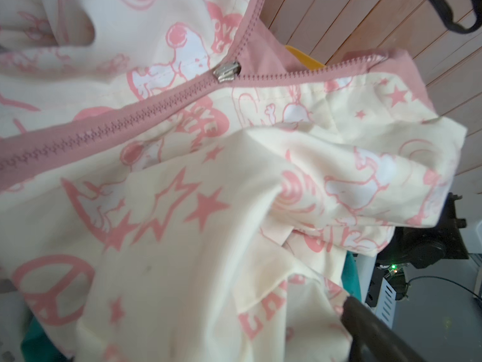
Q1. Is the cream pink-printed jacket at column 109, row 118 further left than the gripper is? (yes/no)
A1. yes

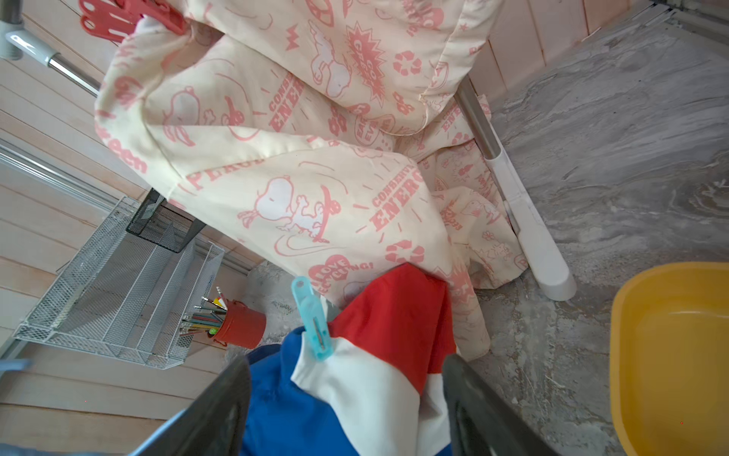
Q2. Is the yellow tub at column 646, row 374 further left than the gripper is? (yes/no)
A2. no

